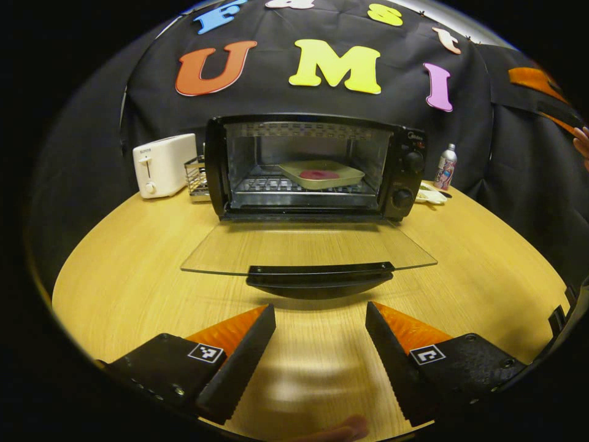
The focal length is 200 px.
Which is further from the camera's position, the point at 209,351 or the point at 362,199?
the point at 362,199

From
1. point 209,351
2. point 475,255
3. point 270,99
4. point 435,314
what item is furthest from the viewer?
point 270,99

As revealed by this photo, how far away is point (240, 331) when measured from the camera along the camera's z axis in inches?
3.83

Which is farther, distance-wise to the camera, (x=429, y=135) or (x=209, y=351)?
(x=429, y=135)

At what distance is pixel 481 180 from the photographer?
0.622 m

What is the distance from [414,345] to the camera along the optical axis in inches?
2.61

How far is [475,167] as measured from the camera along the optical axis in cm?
59.4

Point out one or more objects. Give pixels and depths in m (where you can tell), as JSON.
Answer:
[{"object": "small wire basket", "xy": [196, 177]}, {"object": "wire rack", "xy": [278, 184]}, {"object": "wooden table", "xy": [137, 270]}, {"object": "reddish food", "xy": [318, 175]}, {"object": "slim bottle", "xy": [445, 167], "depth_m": 0.433}, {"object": "white toaster", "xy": [163, 164], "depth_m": 0.345}]

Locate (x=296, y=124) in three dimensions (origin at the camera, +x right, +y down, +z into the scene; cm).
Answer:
(-0.2, -13.6, 22.0)

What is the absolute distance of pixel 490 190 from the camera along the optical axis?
605 mm

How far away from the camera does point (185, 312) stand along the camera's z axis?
15.6cm

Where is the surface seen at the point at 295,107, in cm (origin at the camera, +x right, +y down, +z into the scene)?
(-1.2, -39.2, 50.4)

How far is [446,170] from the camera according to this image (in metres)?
0.433

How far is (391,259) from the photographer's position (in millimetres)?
221

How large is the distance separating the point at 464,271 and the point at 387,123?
0.257 metres

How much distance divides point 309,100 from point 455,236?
0.566m

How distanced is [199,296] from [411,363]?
197 millimetres
